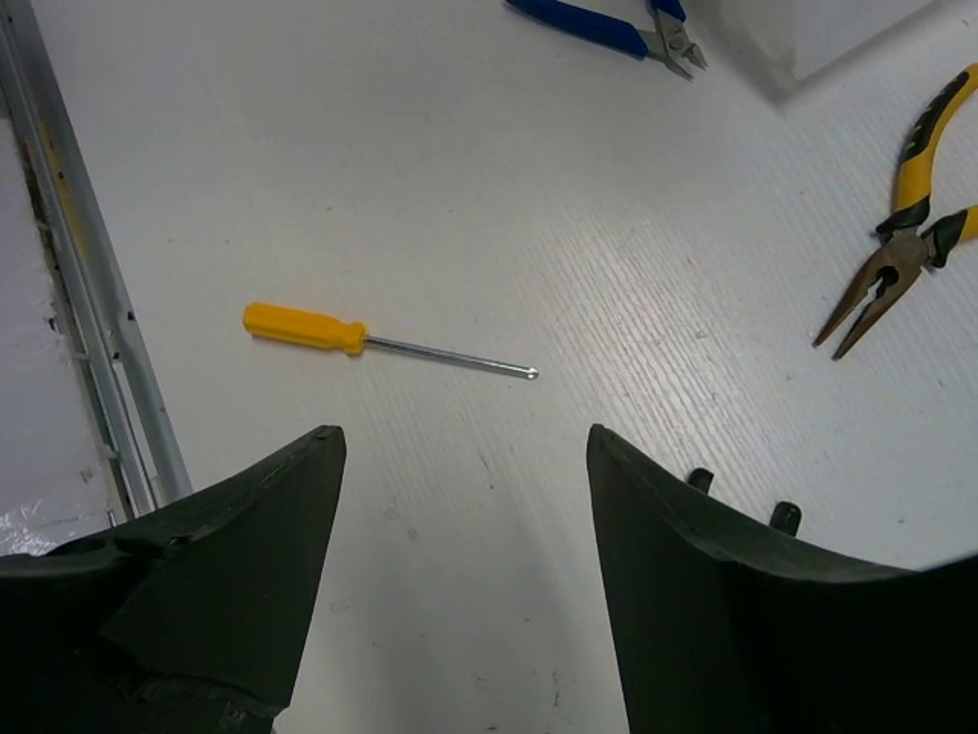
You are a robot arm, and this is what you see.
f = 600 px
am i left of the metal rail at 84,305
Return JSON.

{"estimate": false}

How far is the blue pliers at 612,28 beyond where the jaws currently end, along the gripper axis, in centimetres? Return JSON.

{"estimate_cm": 27.8}

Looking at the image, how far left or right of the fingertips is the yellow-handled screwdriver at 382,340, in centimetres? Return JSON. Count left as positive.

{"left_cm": 5.2}

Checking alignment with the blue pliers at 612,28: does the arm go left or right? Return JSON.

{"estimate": "right"}

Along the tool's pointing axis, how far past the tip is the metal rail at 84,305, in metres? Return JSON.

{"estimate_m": 0.185}

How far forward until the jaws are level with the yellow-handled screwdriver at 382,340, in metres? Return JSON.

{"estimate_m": 0.139}

